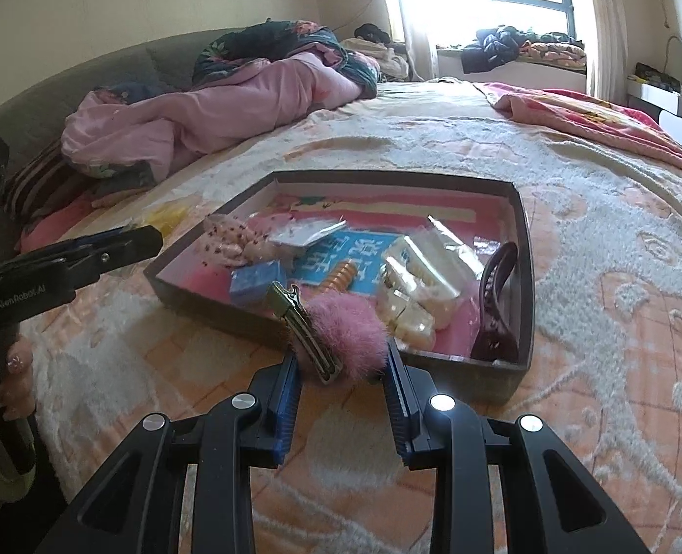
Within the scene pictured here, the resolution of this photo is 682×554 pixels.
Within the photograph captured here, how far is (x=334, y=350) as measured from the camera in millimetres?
98

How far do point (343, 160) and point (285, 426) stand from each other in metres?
0.473

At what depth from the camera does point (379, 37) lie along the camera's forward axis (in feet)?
6.552

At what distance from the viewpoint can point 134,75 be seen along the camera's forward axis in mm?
882

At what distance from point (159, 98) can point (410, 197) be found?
0.763m

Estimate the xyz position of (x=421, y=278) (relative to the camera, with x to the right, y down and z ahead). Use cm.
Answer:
(5.2, 0.1, 19.1)

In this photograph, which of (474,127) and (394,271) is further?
(474,127)

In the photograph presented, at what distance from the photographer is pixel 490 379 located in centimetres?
12.4

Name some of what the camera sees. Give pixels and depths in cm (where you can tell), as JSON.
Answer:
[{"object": "copper spiral hair tie", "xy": [343, 277]}, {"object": "pink fluffy hair clip", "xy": [340, 329], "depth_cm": 10.0}, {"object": "dark shallow tray", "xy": [524, 252], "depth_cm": 18.5}, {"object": "blue box", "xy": [257, 284], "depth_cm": 21.3}]

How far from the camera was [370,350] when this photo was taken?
97 mm

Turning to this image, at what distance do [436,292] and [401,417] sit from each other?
11.5 centimetres

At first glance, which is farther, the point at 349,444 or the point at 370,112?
the point at 370,112

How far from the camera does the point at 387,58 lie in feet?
5.819

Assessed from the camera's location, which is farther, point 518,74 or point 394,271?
point 518,74

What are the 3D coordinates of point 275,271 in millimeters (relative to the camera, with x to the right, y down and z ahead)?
(-49, -4, 222)

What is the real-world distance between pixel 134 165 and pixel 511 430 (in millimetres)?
849

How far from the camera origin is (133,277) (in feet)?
0.992

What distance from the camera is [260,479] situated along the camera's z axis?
4.90 inches
